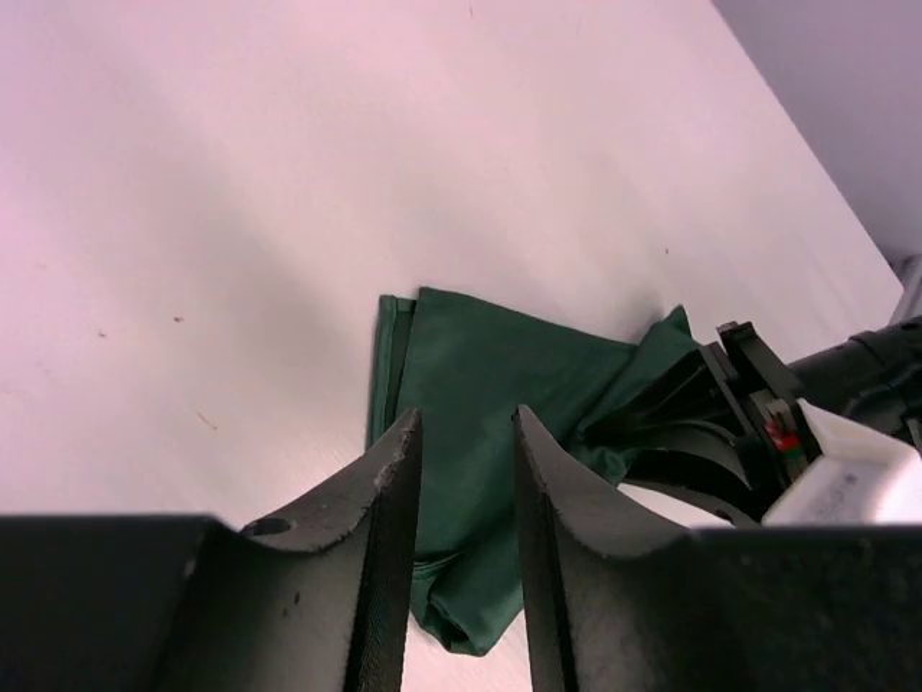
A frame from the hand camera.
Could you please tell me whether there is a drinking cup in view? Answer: No, there is no drinking cup in view.
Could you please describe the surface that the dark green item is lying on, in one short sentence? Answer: It is lying on a flat, pale surface with a few small marks.
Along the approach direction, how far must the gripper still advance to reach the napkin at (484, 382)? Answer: Approx. 104mm
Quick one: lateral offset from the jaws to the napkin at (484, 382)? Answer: 11mm right
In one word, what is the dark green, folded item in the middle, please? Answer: Cloth
